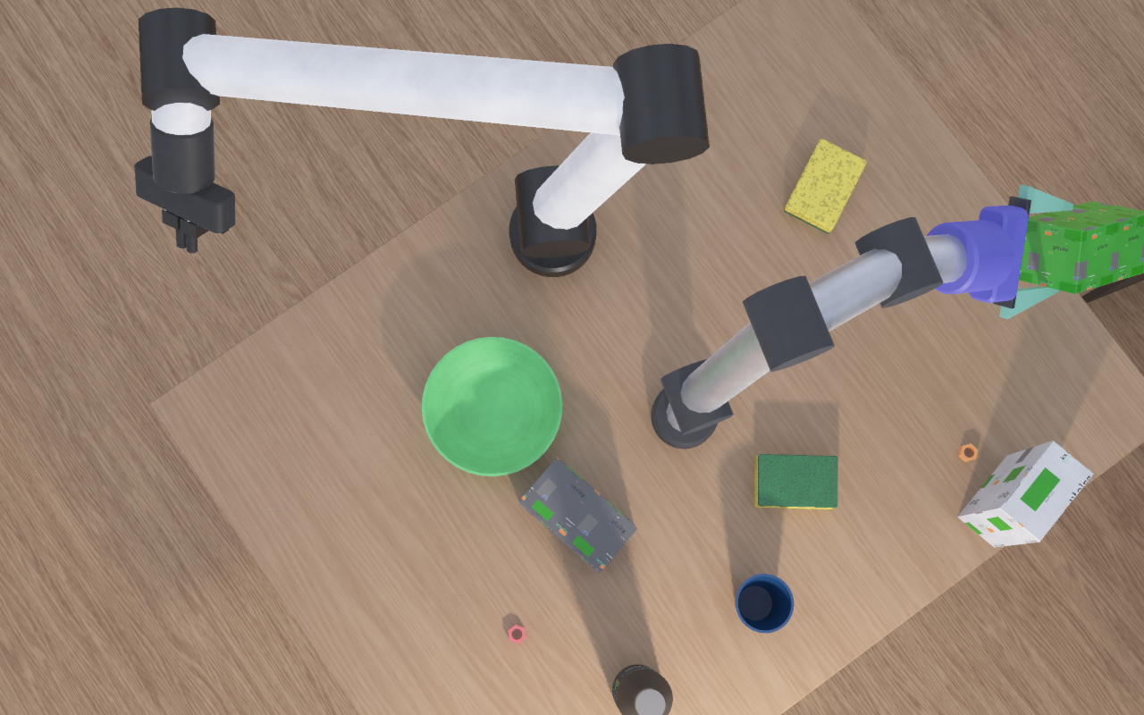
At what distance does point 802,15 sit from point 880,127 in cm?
17.5

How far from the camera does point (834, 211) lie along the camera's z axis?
1.743m

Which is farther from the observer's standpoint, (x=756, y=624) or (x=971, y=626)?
(x=971, y=626)

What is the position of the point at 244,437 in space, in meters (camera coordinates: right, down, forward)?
(-0.392, 0.096, 1.715)

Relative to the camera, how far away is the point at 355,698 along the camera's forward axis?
1665 millimetres

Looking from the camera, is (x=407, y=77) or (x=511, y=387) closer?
(x=407, y=77)

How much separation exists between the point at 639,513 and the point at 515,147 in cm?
117.5

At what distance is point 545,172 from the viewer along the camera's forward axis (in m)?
1.621

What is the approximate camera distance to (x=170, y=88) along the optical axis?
147.0cm

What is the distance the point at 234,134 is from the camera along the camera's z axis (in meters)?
2.706

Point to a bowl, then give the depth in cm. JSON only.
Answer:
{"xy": [492, 406], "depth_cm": 172.0}

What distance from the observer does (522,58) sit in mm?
2737

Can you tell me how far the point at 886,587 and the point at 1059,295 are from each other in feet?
1.375

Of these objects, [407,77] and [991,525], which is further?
[991,525]

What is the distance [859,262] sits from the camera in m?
1.282

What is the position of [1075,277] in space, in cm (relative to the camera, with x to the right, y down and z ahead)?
(50.7, -8.1, 144.4)

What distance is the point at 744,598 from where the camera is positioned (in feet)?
5.529

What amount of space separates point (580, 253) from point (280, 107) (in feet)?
3.920
